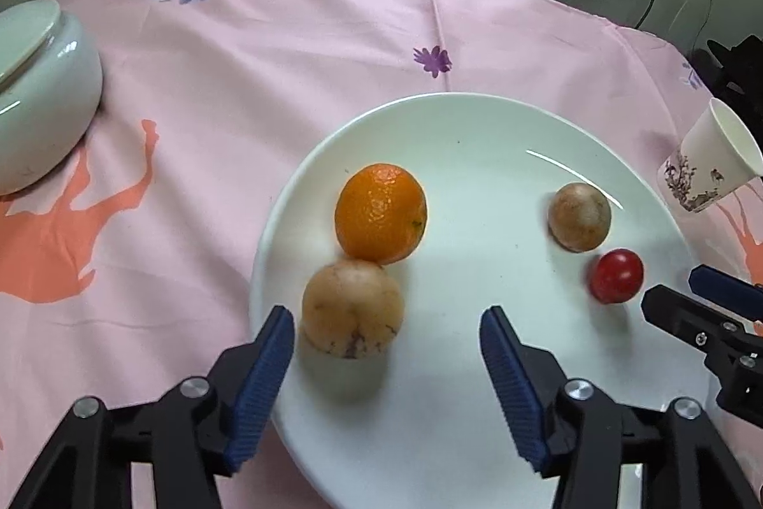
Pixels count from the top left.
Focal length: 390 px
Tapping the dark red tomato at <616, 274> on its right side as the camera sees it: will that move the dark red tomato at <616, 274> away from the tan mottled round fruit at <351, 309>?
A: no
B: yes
A
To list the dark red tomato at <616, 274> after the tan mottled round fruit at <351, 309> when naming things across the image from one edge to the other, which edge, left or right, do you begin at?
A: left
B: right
A
